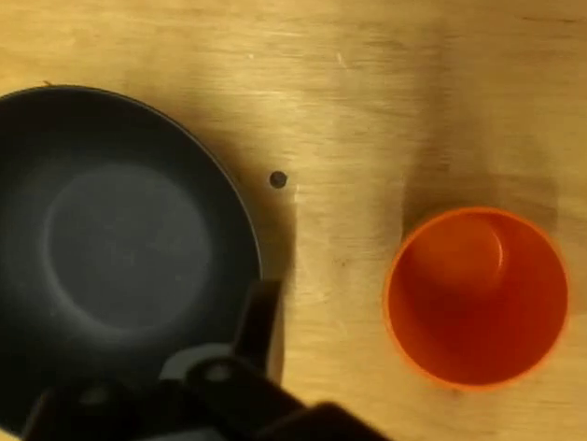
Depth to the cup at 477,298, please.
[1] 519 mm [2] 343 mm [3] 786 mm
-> [2] 343 mm
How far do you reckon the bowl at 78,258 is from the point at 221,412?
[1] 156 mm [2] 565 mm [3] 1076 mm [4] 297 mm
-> [4] 297 mm
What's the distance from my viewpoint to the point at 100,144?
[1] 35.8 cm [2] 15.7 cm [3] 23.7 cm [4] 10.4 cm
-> [1] 35.8 cm
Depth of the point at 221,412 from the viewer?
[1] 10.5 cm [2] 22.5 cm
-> [1] 10.5 cm
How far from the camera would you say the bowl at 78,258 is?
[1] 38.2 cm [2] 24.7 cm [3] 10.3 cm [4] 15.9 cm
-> [1] 38.2 cm
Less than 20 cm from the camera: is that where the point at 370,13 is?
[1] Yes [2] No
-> [2] No
